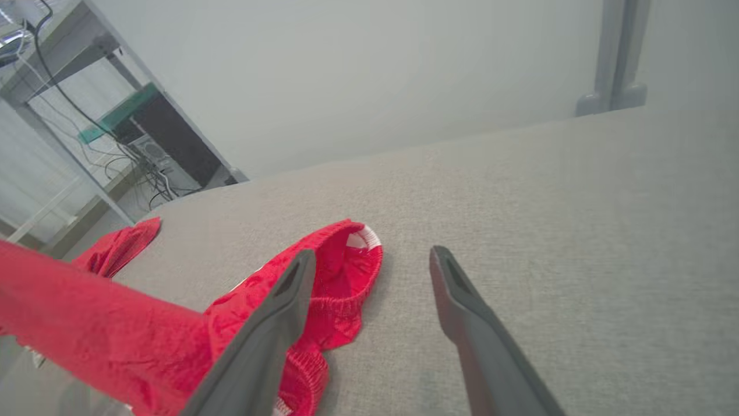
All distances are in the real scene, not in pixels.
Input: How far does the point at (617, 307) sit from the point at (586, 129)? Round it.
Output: 8 inches
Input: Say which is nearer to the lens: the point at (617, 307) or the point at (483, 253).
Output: the point at (617, 307)
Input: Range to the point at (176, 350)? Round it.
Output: 6 inches
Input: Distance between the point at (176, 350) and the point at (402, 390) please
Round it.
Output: 5 inches
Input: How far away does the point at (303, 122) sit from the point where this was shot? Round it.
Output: 28 inches
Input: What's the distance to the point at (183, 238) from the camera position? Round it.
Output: 17 inches
